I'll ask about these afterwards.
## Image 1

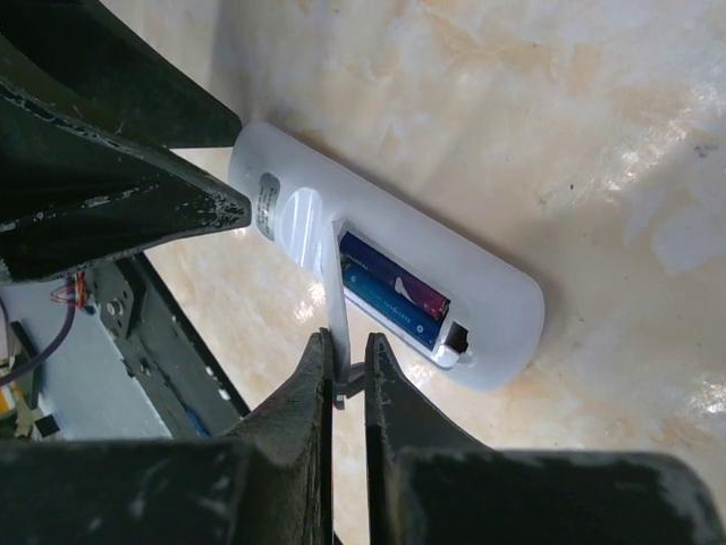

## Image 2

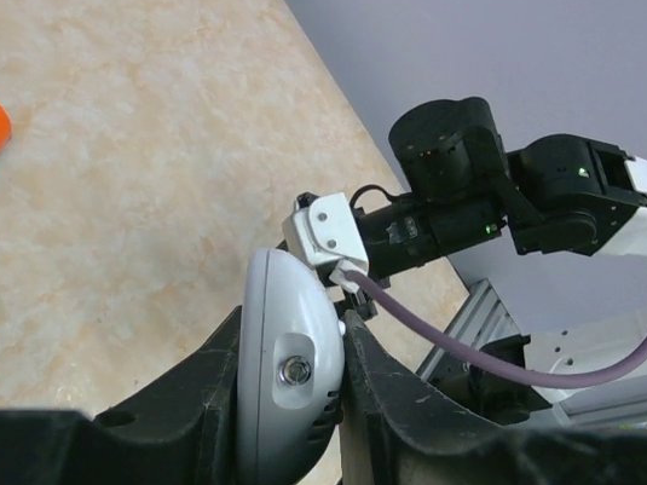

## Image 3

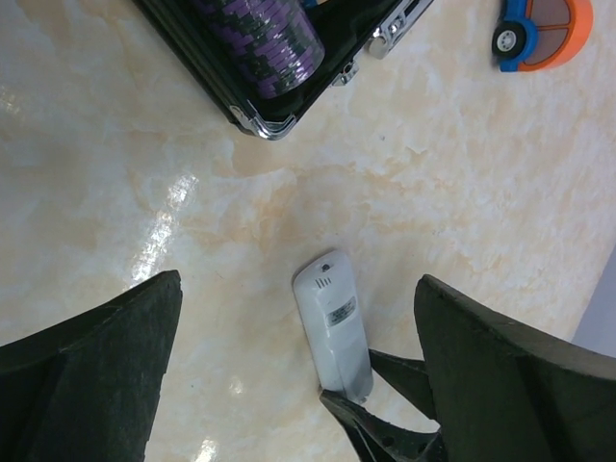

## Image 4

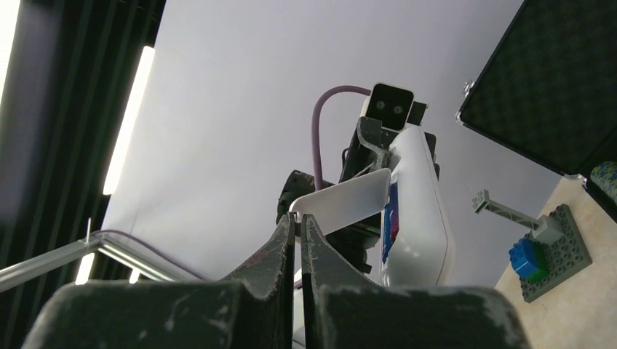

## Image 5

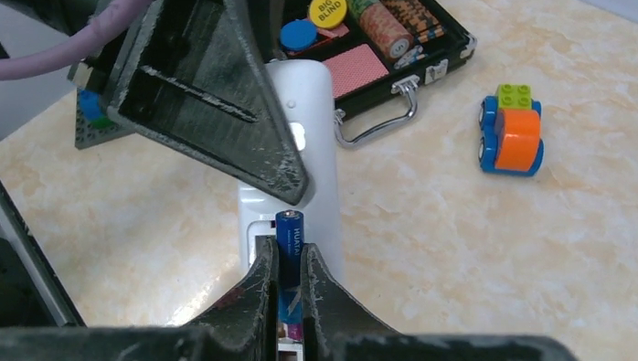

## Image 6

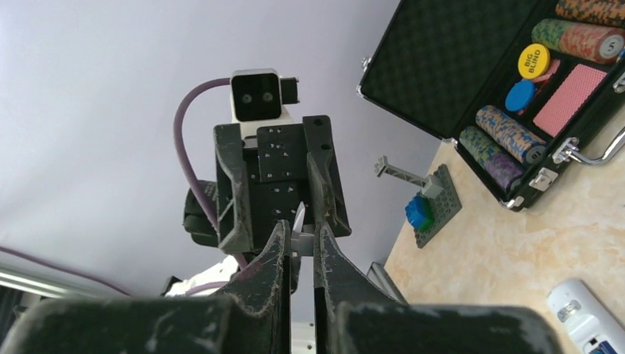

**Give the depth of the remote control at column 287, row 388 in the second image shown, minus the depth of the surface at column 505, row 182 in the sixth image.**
-37.5 cm.

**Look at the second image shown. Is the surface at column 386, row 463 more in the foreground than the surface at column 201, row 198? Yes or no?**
Yes.

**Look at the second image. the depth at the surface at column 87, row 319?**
About 41.7 cm.

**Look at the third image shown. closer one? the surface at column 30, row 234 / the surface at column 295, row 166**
The surface at column 30, row 234.

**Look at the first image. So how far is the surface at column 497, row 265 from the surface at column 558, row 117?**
About 4.5 cm.

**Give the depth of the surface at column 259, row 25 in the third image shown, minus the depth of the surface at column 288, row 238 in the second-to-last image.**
2.5 cm.

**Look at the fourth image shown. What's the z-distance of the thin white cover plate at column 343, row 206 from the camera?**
About 16.8 cm.

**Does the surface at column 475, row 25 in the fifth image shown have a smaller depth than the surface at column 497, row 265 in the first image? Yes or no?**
No.

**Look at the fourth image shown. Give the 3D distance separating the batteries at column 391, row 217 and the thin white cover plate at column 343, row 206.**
About 3.1 cm.

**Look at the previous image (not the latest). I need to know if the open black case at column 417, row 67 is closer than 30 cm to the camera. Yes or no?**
No.

